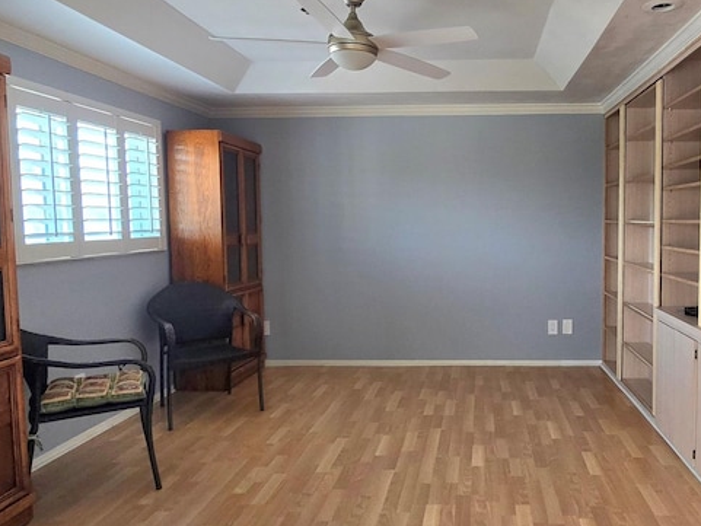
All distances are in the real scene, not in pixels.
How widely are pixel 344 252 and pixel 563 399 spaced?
2123mm

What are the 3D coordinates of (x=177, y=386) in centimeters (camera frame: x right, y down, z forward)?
(-130, 93, 439)

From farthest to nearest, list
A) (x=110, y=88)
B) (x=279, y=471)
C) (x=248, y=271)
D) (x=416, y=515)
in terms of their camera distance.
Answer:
(x=248, y=271), (x=110, y=88), (x=279, y=471), (x=416, y=515)

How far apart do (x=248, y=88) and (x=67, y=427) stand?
2638 mm

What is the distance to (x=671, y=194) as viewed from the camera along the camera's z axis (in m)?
3.49

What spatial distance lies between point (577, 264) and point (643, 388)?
4.24 ft

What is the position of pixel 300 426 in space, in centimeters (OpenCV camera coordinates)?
(-31, 102, 366)

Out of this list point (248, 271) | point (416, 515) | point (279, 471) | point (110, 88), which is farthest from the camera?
point (248, 271)

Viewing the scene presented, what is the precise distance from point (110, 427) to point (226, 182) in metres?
1.89

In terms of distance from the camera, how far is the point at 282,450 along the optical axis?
10.7 feet

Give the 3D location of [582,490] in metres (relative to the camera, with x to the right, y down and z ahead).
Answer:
(1.07, 1.05, 2.73)

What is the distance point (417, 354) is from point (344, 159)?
1.81m

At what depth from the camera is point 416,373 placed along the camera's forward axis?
4.87 metres

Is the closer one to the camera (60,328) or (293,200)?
(60,328)

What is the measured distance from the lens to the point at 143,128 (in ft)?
13.1

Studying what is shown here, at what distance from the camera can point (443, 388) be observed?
4430 millimetres

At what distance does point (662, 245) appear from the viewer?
11.4 ft

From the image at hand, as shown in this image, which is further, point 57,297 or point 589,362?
point 589,362

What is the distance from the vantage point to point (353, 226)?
510 cm

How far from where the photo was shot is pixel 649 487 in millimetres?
2745

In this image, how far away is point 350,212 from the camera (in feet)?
16.7

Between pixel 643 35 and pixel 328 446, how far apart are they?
274cm

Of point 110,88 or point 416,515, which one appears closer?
point 416,515
